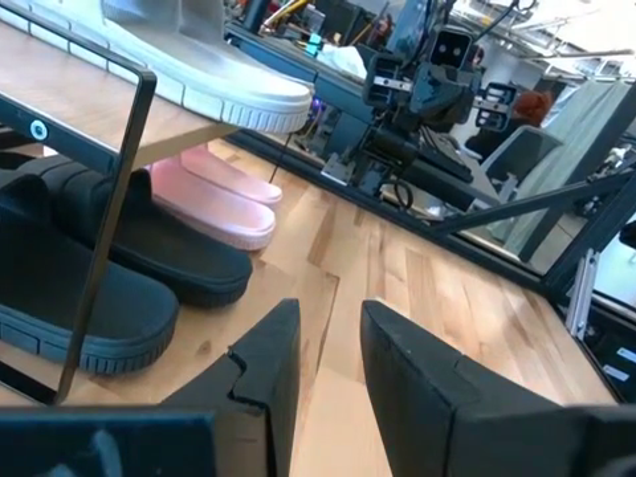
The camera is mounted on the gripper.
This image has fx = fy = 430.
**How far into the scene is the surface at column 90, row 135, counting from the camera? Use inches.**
I'd say 6.5 in.

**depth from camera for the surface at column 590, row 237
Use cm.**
71.8 cm from the camera.

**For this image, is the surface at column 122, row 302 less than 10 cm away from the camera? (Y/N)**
N.

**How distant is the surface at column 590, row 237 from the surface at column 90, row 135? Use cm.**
Straight line: 76.7 cm.

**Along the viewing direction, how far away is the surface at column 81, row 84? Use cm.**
It's 21.4 cm away.

